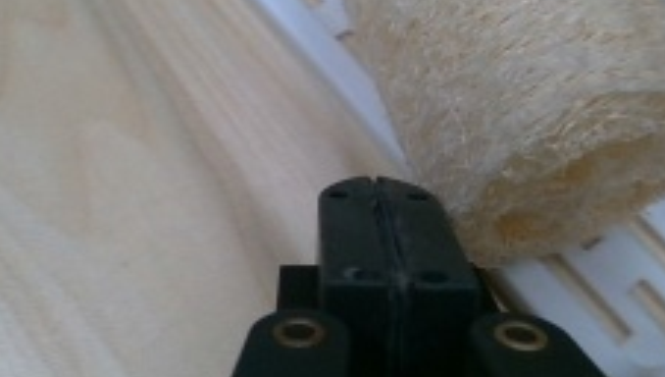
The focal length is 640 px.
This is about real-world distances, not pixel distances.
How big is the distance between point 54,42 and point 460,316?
12.0 centimetres

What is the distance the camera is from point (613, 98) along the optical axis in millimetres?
85

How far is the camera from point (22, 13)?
152mm

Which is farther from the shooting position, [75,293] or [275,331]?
[75,293]

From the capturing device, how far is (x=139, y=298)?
0.122m

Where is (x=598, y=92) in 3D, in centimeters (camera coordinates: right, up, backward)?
(3.5, 1.3, -8.5)

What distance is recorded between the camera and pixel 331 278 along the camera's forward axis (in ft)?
0.249

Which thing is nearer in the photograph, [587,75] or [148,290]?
[587,75]

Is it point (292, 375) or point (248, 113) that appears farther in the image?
point (248, 113)

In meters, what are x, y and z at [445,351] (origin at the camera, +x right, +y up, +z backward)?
(0.013, -0.019, -0.075)

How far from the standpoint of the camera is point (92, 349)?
0.386 ft

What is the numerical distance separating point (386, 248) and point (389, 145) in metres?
0.054

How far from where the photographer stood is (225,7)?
6.00 inches

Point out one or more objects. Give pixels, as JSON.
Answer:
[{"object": "loofah roll", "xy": [522, 51]}]

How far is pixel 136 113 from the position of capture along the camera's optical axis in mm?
140

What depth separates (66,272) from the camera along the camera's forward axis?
12.4cm

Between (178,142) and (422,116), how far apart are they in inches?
2.27

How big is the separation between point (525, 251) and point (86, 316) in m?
0.083
